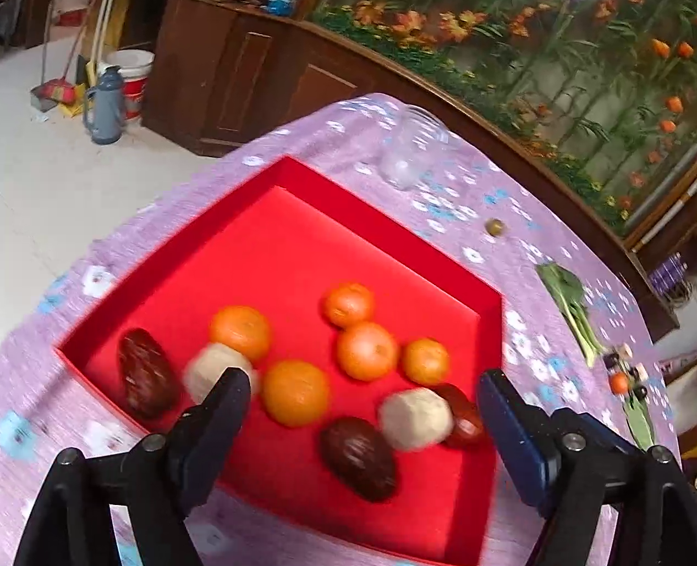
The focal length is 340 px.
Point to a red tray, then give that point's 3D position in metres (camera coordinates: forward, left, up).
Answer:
(282, 217), at (0.272, 0.055, 0.053)

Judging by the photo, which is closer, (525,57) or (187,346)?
(187,346)

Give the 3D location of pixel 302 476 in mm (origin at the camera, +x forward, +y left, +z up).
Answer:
(156, 25, -102)

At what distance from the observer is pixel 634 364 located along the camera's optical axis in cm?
45.5

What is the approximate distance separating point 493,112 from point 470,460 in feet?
4.460

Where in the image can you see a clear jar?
(411, 150)

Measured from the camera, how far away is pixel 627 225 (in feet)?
3.905

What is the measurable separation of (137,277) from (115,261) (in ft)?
0.129

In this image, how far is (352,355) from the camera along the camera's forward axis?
0.192 meters

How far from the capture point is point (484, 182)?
0.554 metres

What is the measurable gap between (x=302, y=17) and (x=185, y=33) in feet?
1.697

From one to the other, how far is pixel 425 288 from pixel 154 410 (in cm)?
23.6

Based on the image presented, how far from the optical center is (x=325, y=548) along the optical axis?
134 millimetres

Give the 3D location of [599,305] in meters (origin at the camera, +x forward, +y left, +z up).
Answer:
(0.510, -0.472, -0.045)

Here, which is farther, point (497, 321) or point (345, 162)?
point (345, 162)

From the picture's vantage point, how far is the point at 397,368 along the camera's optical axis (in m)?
0.228

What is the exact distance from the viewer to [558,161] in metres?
1.178

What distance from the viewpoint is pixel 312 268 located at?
252 millimetres

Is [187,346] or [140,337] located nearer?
[140,337]
